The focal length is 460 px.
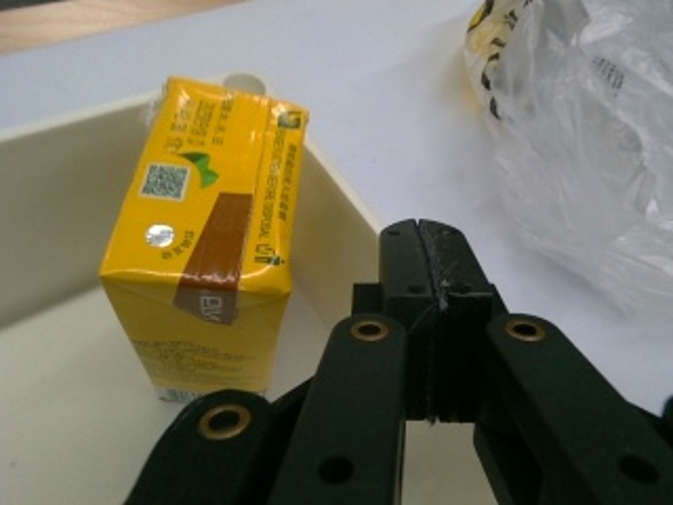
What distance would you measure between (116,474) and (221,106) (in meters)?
0.14

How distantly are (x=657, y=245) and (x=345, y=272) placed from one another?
16.8cm

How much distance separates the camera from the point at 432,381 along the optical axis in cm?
8.4

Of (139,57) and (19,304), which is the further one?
(139,57)

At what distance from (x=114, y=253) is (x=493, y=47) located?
24.4 centimetres

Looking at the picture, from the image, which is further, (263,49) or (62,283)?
(263,49)

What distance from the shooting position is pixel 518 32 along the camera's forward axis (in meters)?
0.23

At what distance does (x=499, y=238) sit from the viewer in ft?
0.87

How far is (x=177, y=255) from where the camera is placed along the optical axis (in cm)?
10.2

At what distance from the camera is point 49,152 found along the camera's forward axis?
15.2 centimetres

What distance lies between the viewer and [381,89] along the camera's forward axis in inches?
12.11

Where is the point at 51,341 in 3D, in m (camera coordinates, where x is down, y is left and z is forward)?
(0.037, 0.116, 0.196)

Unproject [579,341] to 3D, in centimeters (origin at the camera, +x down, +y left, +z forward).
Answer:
(4.9, -13.4, 24.2)

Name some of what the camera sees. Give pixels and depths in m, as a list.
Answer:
- bag (640,158): 0.187 m
- carton (211,230): 0.106 m

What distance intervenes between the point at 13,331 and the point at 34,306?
0.01 meters

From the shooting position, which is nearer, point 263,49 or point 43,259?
point 43,259

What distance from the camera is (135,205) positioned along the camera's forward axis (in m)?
0.11

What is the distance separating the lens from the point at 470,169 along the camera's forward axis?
11.22 inches
